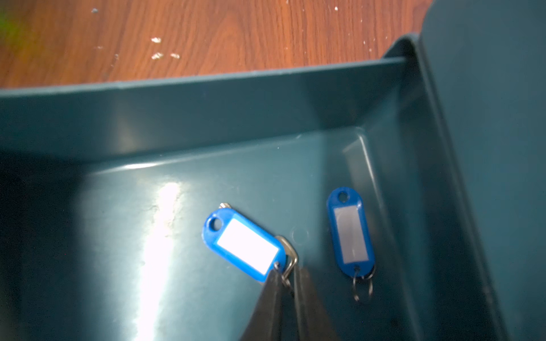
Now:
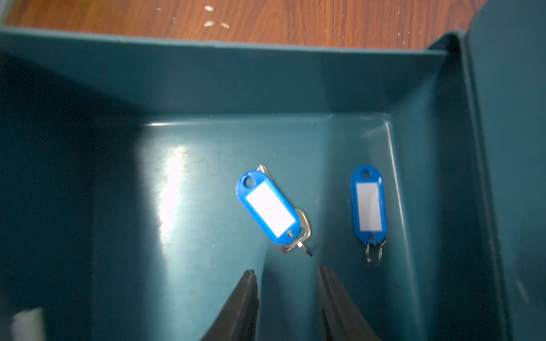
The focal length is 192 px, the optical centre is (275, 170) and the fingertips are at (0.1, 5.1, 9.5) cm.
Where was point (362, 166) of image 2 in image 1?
[338, 188]
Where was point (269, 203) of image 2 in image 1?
[244, 240]
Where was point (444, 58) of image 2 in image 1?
[403, 64]
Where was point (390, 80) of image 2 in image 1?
[356, 93]
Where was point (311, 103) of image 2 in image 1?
[278, 127]
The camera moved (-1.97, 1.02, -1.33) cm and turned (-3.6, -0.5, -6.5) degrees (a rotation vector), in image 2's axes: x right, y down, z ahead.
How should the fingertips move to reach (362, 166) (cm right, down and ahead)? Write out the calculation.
Same point in image 1: (338, 188)
Lens distortion: small
Without the rotation = (338, 188) rotated by (3.6, 0.5, 6.5) degrees = (338, 183)
Parallax in x = 338 − 362 = -24 px
Pixels from centre = 338 − 275 = 63 px
Depth = (focal length × move right − pixels from centre × move ahead) ÷ parallax = (192 × (-1.97) − 63 × (-1.33)) ÷ (-24) = (-378.24 − (-83.79)) ÷ (-24) = -294.45 ÷ (-24) = 12.3 cm
Right of the camera = (x − centre x) × depth ÷ focal length = (362 − 275) × 12.3 ÷ 192 = 5.6 cm
Down from the camera = (y − centre y) × depth ÷ focal length = (166 − 170) × 12.3 ÷ 192 = -0.3 cm
From the fingertips = (right, down, depth) − fingertips = (5.6, -0.3, 12.3) − (0.1, 5.1, 9.5) = (5.5, -5.4, 2.8) cm
Is that point where the fingertips would close? no
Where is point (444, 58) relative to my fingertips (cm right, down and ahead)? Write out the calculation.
Same point in image 1: (403, 64)
Lens distortion: small
Without the rotation = (403, 64) rotated by (3.6, 0.5, 6.5) degrees = (422, 63)
Parallax in x = 422 − 444 = -22 px
Pixels from centre = 422 − 275 = 147 px
Depth = (focal length × move right − pixels from centre × move ahead) ÷ parallax = (192 × (-1.97) − 147 × (-1.33)) ÷ (-22) = (-378.24 − (-195.51)) ÷ (-22) = -182.73 ÷ (-22) = 8.3 cm
Right of the camera ≈ 7.3 cm
Down from the camera ≈ -4.5 cm
From the fingertips = (right, down, depth) − fingertips = (7.3, -4.5, 8.3) − (0.1, 5.1, 9.5) = (7.2, -9.6, -1.2) cm
Is that point where the fingertips would close? no
